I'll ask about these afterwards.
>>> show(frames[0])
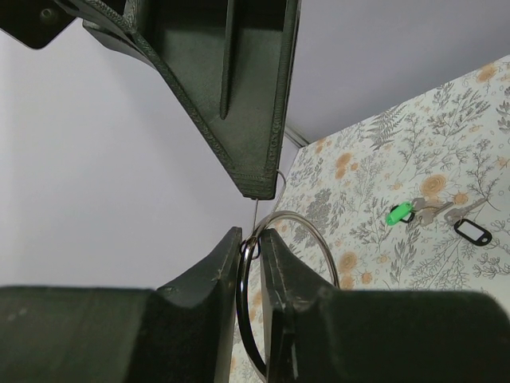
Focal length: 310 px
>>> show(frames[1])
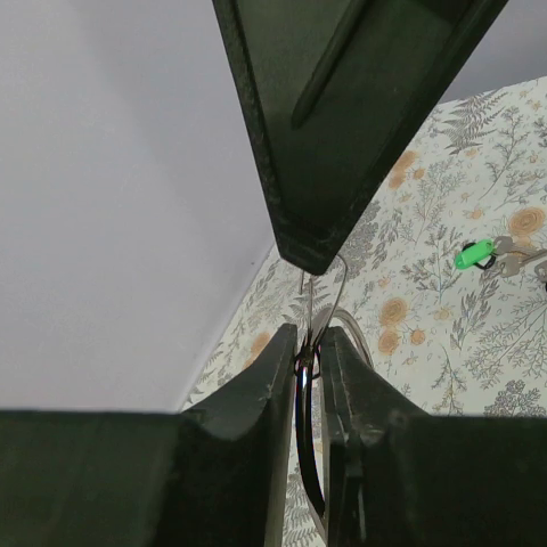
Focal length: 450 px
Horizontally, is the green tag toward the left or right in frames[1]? right
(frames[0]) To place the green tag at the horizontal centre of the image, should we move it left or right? left
